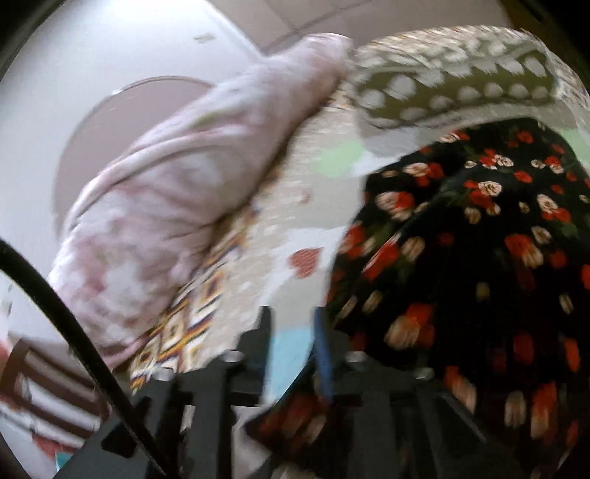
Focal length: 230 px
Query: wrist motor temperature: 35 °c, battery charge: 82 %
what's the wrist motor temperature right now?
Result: the wrist motor is at 35 °c.
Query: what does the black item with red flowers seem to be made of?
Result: some kind of fabric
Query: Estimate the distance from the camera to the spot at pixel (140, 209).
Result: 322 millimeters.
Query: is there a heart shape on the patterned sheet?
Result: yes, there's a red heart on it.
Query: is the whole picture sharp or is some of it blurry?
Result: some of it is blurry
Query: Tell me the distance from the camera to the spot at pixel (104, 255).
Result: 331 millimeters.
Query: checking depth order, the spot located at (479, 258) or the spot at pixel (209, 95) nearer the camera?
Result: The spot located at (479, 258).
